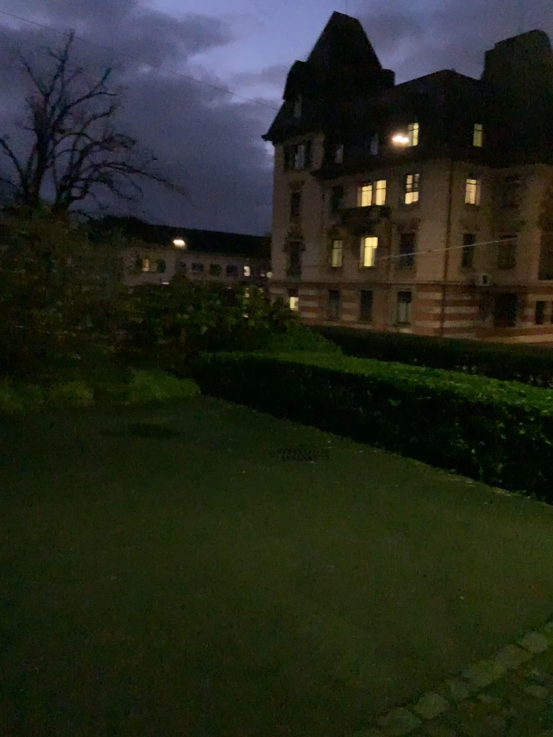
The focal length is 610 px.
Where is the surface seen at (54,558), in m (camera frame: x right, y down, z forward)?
(-1.25, 1.13, 3.49)

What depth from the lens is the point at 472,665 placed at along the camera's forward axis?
2.64 metres

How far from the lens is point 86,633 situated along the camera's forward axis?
2.76m

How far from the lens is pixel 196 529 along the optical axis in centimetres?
403

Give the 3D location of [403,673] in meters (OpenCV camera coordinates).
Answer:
(0.53, 1.31, 2.56)

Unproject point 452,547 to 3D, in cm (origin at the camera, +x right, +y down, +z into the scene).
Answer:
(113, 119, 391)

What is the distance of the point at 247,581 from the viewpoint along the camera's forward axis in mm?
3326

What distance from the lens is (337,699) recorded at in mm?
2389

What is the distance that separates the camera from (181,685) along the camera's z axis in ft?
7.96

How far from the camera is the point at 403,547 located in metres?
3.89

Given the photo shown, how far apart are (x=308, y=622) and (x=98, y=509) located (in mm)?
1959

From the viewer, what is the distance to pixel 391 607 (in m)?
3.11

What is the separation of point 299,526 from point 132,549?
1139 millimetres

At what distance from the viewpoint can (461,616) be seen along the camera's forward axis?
3049mm

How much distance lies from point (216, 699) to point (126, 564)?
128cm
